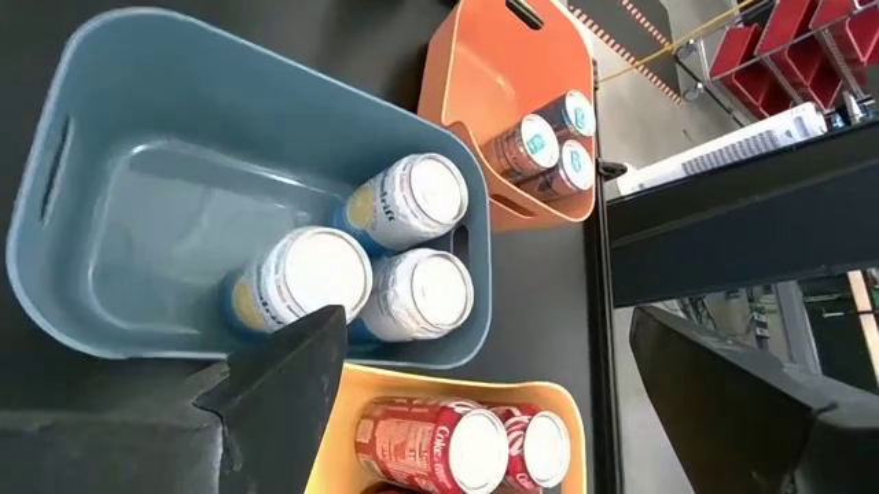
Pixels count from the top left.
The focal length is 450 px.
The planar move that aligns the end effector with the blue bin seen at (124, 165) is 0.236 m left and 0.003 m up.
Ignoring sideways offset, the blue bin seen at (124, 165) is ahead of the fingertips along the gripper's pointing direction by 0.211 m.
